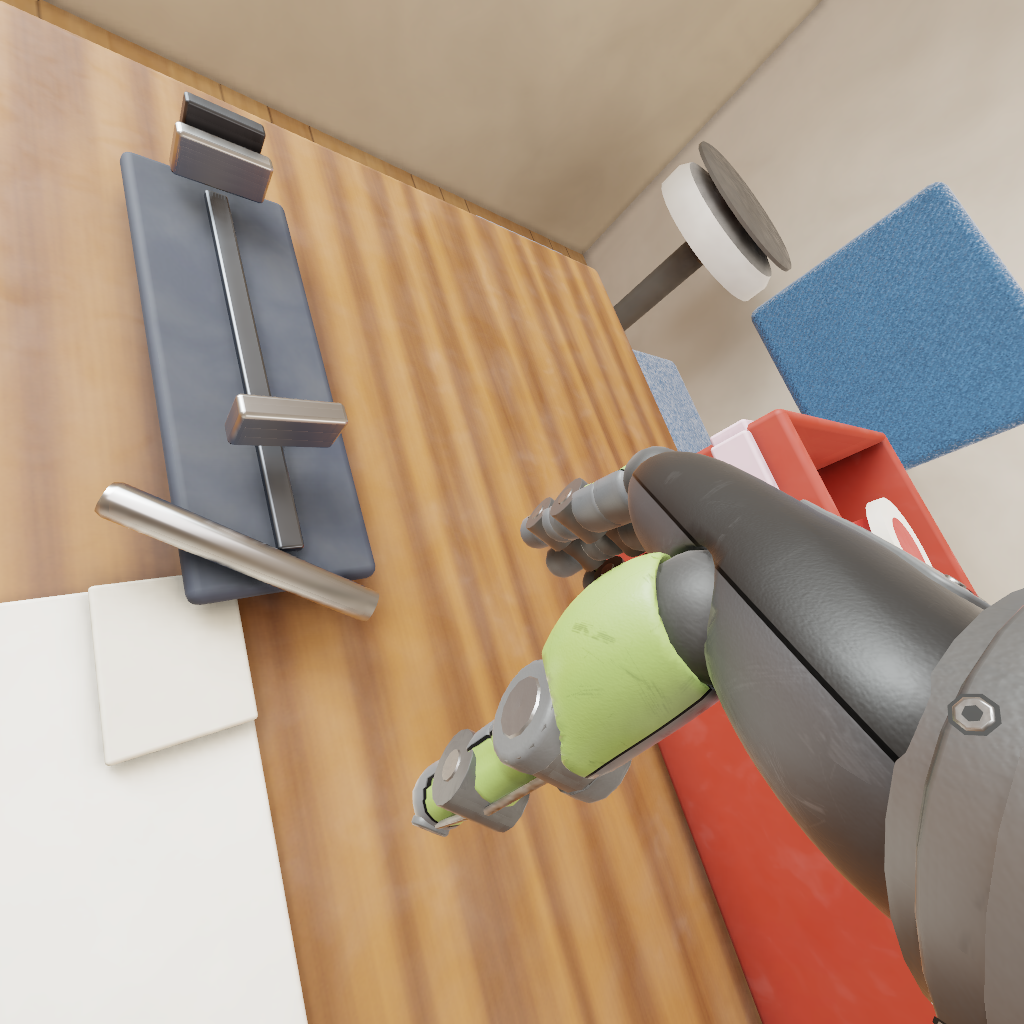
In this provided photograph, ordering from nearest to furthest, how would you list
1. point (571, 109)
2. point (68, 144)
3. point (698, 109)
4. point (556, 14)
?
point (68, 144) → point (556, 14) → point (571, 109) → point (698, 109)

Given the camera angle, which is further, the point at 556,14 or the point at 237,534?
the point at 556,14

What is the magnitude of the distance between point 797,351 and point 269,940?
1.386 m

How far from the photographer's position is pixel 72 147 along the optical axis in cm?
32.4

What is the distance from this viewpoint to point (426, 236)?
20.96 inches

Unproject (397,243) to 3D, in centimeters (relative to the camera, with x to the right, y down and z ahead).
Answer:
(-11.5, -26.9, 49.6)

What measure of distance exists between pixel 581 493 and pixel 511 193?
2.397 meters

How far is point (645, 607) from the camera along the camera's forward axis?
86 millimetres

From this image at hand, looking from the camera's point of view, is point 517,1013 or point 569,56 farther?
point 569,56

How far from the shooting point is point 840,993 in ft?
1.114

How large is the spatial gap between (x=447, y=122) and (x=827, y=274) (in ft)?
4.676

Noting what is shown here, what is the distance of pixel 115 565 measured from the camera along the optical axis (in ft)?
0.815

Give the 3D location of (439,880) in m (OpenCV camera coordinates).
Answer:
(-0.041, 0.210, 0.282)

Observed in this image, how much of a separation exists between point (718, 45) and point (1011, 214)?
3.801 feet

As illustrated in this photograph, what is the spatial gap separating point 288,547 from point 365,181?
42.8 centimetres

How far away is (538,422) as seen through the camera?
0.522 meters

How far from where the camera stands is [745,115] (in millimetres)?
1999

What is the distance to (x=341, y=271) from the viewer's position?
0.431m

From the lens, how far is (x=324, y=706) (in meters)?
0.282

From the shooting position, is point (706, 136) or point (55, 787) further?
point (706, 136)

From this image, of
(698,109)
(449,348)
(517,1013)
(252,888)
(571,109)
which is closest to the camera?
(252,888)

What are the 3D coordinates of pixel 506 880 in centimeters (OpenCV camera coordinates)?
(-0.3, 22.8, 30.6)

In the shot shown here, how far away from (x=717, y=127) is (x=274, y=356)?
2.539 metres
